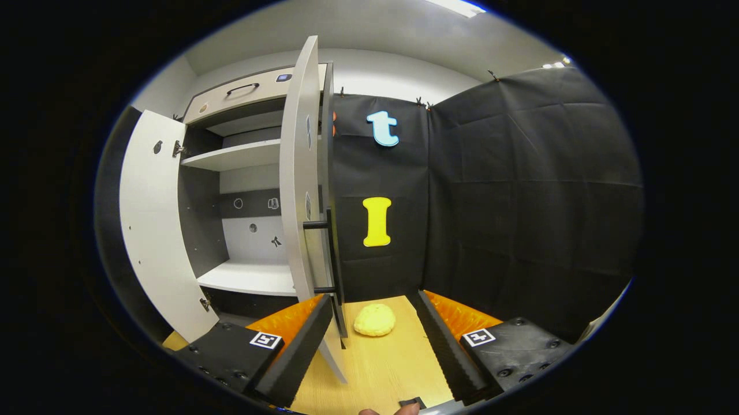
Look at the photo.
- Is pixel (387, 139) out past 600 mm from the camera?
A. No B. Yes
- B
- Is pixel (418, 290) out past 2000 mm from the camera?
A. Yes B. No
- B
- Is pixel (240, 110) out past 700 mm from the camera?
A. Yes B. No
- B
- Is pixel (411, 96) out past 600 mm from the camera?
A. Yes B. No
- A
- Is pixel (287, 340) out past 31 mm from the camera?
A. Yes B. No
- A
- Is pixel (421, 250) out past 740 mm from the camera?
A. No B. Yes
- B
